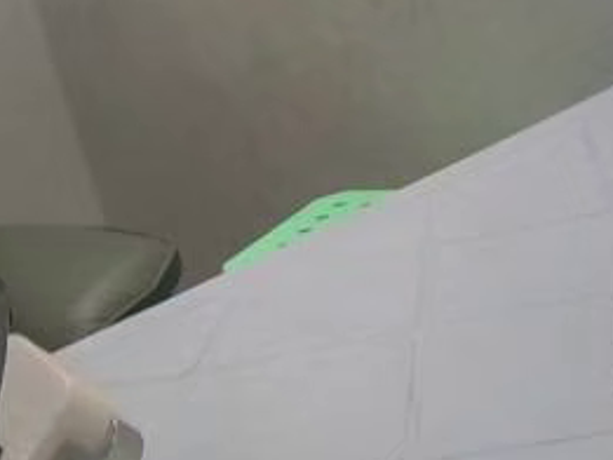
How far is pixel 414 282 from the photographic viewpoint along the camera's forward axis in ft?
1.75

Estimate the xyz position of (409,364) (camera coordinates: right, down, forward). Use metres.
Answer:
(0.047, 0.063, 0.446)

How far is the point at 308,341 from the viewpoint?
1.611ft

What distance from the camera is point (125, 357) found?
20.42 inches

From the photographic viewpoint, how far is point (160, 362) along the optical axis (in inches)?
19.81

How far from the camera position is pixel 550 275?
1.656 ft

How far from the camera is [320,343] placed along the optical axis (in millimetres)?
485

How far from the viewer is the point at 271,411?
1.409 feet

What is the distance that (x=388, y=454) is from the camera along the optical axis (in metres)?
0.38

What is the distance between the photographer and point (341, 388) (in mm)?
437
